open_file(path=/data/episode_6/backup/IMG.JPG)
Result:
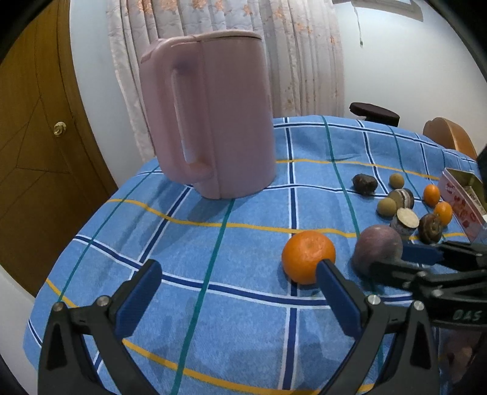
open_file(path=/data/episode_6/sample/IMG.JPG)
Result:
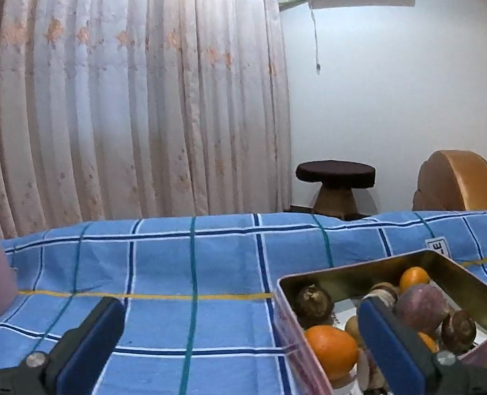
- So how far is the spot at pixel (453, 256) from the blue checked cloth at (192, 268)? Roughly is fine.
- approx. 0.34 m
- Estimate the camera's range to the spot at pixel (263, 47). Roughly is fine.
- approx. 2.02 m
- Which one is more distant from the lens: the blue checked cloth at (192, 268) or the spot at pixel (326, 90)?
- the spot at pixel (326, 90)
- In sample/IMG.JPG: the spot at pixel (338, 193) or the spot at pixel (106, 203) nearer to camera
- the spot at pixel (106, 203)
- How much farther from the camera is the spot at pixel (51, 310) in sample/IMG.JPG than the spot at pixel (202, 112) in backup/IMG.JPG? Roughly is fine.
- 0.07 m
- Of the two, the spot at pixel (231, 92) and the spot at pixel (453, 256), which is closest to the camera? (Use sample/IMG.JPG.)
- the spot at pixel (453, 256)
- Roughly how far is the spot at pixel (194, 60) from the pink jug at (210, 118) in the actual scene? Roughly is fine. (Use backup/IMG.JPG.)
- approx. 0.07 m
